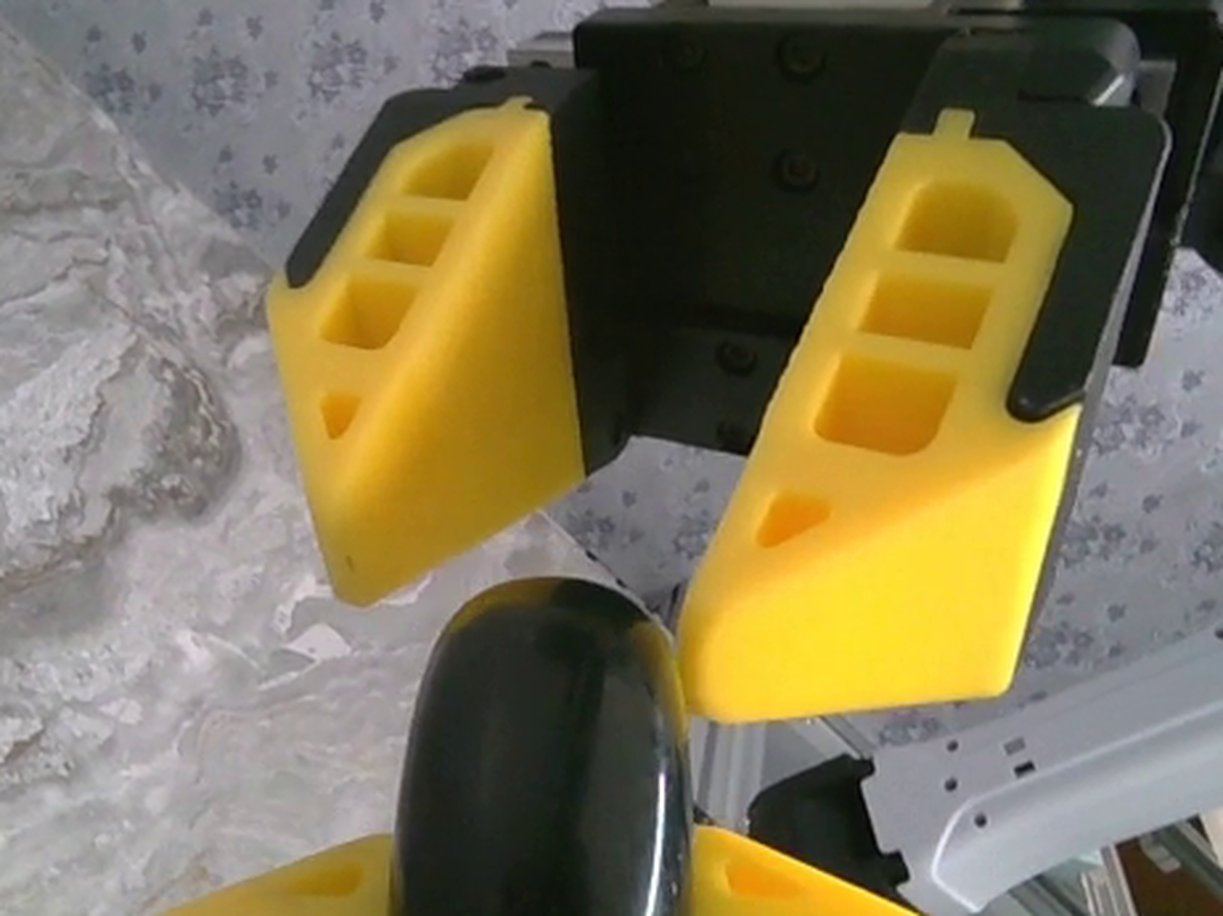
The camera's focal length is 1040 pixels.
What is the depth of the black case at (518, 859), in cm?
6.7
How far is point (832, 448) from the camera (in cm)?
9.4
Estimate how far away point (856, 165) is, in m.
0.137
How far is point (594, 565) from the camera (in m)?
0.718
